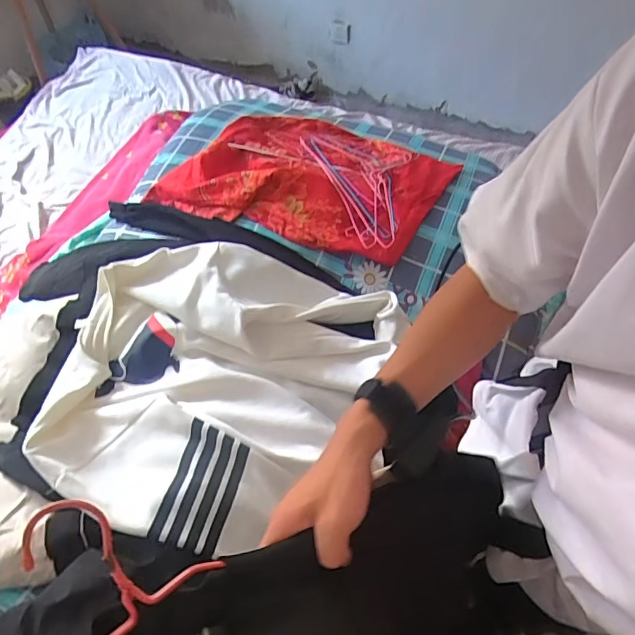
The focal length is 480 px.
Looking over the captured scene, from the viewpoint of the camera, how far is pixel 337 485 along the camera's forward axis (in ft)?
1.267

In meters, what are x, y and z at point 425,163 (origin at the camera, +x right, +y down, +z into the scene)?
(0.280, -0.397, 1.242)

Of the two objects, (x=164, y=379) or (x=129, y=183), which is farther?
(x=129, y=183)

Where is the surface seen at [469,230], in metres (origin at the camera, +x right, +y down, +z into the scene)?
(0.142, -0.081, 0.448)

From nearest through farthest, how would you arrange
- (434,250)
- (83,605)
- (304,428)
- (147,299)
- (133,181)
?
(83,605) → (304,428) → (147,299) → (434,250) → (133,181)

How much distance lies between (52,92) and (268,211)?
1.277m

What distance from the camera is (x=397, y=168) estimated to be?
1.207 meters

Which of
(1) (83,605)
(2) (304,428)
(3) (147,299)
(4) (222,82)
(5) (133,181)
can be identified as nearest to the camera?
(1) (83,605)

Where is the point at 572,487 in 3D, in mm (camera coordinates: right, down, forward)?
(187, 125, 353)

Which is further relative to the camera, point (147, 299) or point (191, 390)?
point (147, 299)

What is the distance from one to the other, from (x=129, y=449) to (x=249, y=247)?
0.429 m

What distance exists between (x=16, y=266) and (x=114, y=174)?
0.402 m

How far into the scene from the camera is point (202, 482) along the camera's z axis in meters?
0.697

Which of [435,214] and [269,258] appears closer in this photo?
[269,258]

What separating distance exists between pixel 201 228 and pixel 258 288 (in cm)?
25.4

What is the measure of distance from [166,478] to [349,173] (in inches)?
32.35

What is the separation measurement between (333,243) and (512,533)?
0.719 m

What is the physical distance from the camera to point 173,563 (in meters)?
0.651

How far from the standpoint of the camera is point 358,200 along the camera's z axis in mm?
1133

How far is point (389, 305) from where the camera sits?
3.089 ft

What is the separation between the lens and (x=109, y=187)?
1448mm

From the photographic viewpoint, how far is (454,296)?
1.525ft

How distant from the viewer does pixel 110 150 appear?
1.638 m
